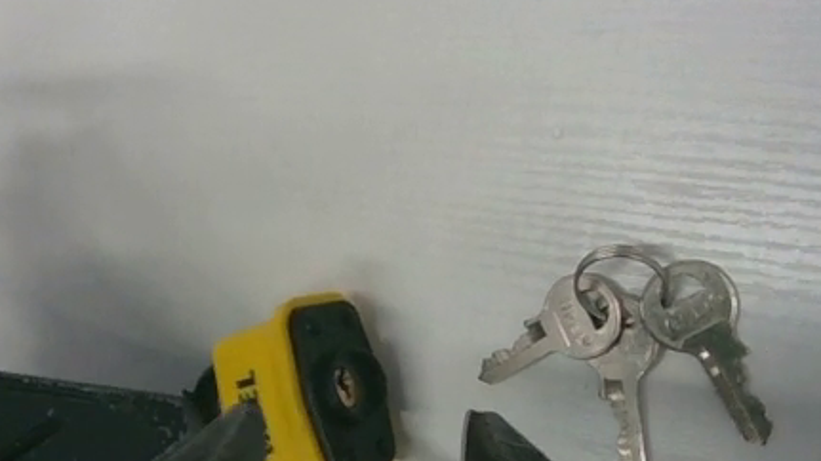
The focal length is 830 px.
Is the silver key at 566,332 left or right of the robot hand?
[a] right
[b] left

a

How far in the gripper's pointing direction does the silver key at 566,332 lie beyond the fingertips?

3.5 centimeters

